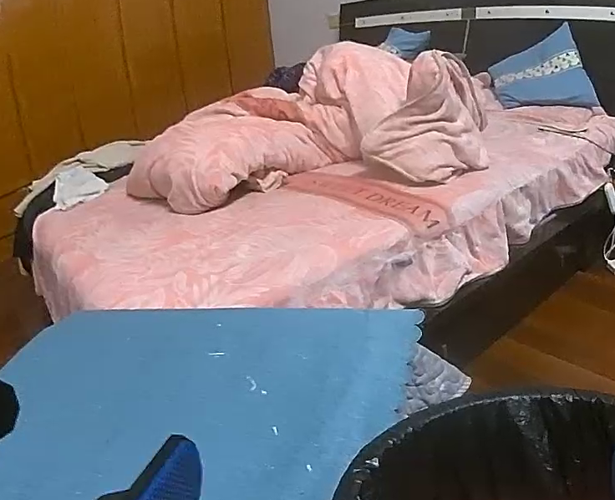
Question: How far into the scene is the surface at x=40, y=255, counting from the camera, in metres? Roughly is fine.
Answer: 1.5 meters

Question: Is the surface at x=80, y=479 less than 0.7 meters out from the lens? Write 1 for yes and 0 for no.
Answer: 1

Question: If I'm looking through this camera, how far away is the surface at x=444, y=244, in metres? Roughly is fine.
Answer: 1.1 meters

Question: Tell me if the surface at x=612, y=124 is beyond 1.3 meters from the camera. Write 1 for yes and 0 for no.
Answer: 1

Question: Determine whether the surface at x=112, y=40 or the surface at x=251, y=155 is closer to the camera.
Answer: the surface at x=251, y=155

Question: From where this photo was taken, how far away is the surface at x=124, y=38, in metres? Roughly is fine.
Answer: 3.1 meters

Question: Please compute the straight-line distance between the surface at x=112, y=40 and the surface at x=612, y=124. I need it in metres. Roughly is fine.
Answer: 2.9 meters

